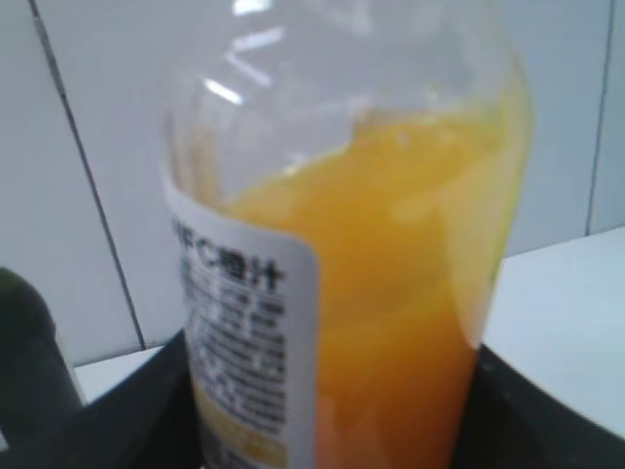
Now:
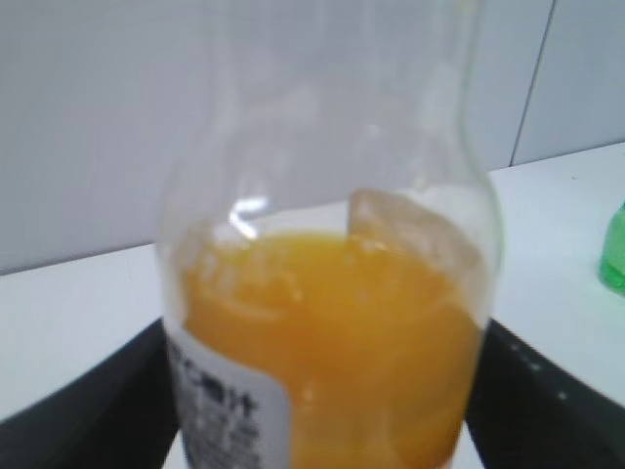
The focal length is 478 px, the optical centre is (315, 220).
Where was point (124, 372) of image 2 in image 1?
on the gripper
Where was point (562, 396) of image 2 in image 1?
on the gripper
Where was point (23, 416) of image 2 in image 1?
on the gripper
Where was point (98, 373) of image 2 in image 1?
on the gripper
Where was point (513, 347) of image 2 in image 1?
on the gripper
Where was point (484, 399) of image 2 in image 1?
on the gripper
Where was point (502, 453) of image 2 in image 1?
on the gripper
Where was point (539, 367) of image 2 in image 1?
on the gripper
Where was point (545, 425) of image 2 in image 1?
on the gripper
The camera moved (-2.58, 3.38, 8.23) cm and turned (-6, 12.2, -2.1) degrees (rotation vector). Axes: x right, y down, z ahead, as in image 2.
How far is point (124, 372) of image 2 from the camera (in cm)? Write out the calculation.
In image 1: it moves with the camera, so can't triangulate
Estimated depth: about 8.8 cm
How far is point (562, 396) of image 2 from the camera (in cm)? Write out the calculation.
In image 1: it moves with the camera, so can't triangulate
Estimated depth: about 8.1 cm
